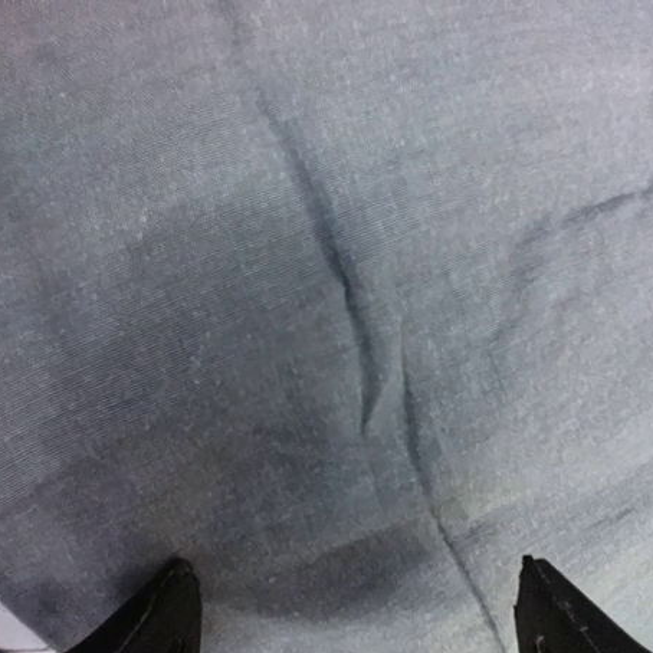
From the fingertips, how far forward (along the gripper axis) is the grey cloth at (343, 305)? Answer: 2.4 centimetres
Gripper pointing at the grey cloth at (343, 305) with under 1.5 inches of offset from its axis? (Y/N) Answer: N
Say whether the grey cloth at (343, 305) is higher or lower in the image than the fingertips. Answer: higher
